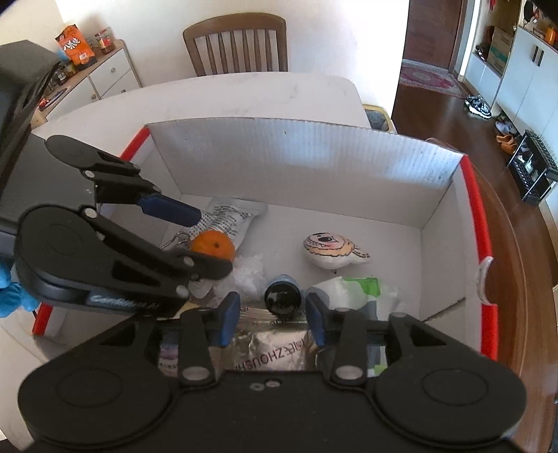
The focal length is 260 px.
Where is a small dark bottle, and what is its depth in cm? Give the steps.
Pixel: (283, 296)
Edge pixels: (271, 313), (295, 281)
Apparent size = sqrt((295 - 271)**2 + (313 - 281)**2) = 40 px
Real size ~ 2.5 cm
Depth = focal length * real size / apparent size = 260 * 2.5 / 40 = 16.2 cm
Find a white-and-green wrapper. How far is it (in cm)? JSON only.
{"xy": [359, 289], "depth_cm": 16.9}
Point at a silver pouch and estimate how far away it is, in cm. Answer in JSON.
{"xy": [272, 348], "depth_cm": 14.8}
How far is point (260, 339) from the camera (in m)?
0.16
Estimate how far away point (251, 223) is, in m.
0.27
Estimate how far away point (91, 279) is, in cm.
8.1
